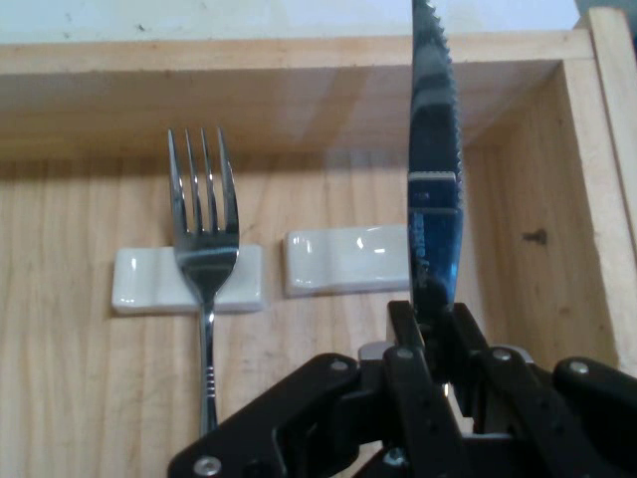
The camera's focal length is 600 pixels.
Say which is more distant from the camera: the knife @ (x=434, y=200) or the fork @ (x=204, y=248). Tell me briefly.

Probably the fork.

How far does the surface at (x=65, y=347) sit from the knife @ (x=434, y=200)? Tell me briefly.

Roughly 222 mm.

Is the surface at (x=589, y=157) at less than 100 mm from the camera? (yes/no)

No

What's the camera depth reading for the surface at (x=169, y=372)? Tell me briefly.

About 306 mm.

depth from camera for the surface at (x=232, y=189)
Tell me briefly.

About 311 mm from the camera.

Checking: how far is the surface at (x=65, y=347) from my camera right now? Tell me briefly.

Around 308 mm.

